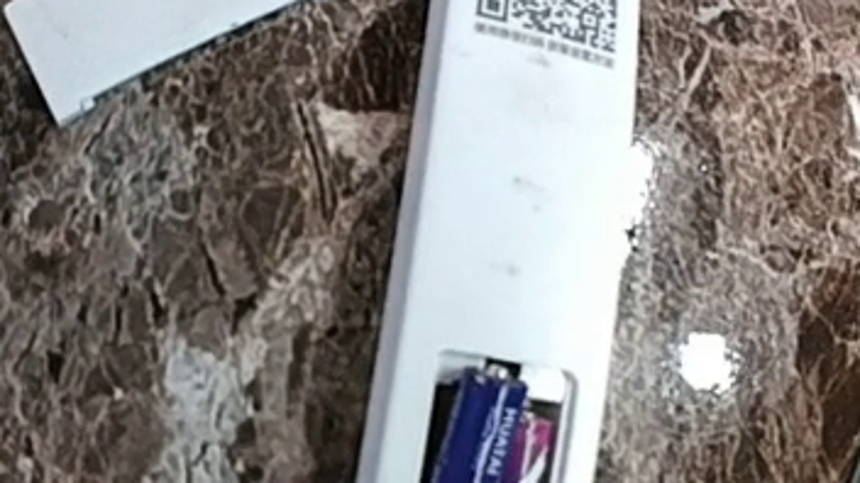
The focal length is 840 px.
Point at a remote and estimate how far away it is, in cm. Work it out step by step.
Location: (509, 201)
Endpoints: (388, 294), (612, 329)
Size in pixels = sqrt((612 - 388)**2 + (329 - 294)**2) = 227 px
Physical size ~ 3.6 cm
Depth = focal length * physical size / size in pixels = 840 * 3.6 / 227 = 13.3 cm
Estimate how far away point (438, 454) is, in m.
0.124
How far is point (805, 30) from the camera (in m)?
0.161
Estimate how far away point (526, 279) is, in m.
0.127
